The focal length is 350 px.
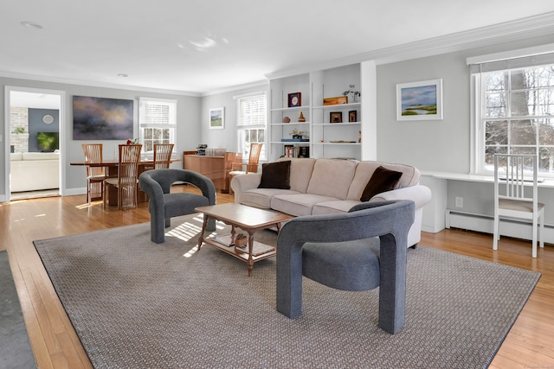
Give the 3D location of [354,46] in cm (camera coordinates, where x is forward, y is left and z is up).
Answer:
(477, -105, 188)

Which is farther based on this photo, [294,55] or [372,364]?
[294,55]

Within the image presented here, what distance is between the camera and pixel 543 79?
3.91 meters

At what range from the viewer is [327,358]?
1.80 meters

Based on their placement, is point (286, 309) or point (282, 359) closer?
point (282, 359)

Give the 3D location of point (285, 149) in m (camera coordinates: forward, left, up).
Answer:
(6.77, -0.16, 0.68)

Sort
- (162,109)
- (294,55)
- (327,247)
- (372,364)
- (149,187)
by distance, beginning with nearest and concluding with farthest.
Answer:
(372,364) < (327,247) < (149,187) < (294,55) < (162,109)

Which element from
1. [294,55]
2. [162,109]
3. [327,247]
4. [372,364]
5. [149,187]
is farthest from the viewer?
[162,109]

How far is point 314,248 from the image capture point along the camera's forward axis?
2.16 metres

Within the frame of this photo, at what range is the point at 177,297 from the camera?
8.25 feet

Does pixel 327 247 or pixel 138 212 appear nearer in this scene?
pixel 327 247

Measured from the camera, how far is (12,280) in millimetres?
2824

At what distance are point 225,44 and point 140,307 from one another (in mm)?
3540

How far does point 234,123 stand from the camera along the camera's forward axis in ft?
26.9

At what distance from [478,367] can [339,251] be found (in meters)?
0.87

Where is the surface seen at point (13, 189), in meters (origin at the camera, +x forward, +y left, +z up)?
(7.39, 5.54, -0.11)

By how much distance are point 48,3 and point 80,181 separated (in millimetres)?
4944

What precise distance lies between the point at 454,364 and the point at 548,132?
3.35 metres

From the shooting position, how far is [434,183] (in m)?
4.32

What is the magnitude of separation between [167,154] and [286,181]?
8.88 ft

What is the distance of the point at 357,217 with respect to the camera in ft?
6.09

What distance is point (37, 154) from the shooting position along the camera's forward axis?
25.2ft

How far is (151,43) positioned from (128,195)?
2.59m
